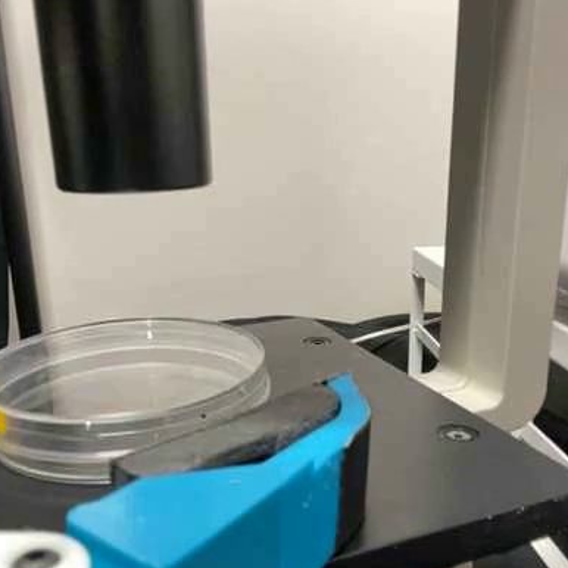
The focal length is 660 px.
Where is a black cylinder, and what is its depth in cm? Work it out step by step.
Position in the image: (125, 90)
Endpoints: (44, 84), (204, 77)
Apparent size = √((204 - 44)² + (84 - 77)²) = 160 px
Physical size ≈ 4.2 cm
Distance = focal length · physical size / apparent size = 660 · 4.2 / 160 = 17.3 cm
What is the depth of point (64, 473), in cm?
18.2
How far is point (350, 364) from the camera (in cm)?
25.2
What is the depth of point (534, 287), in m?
0.230
